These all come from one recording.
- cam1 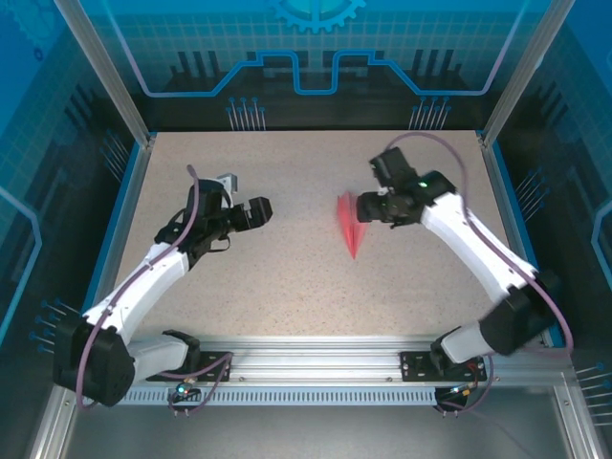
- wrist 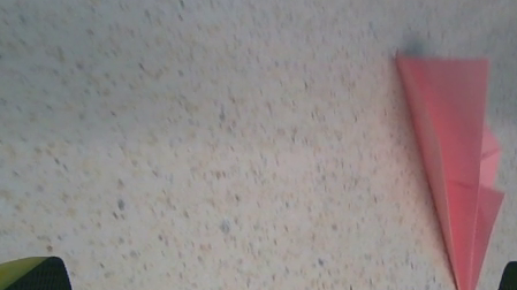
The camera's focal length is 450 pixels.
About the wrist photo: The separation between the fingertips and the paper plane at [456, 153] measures 30 centimeters.
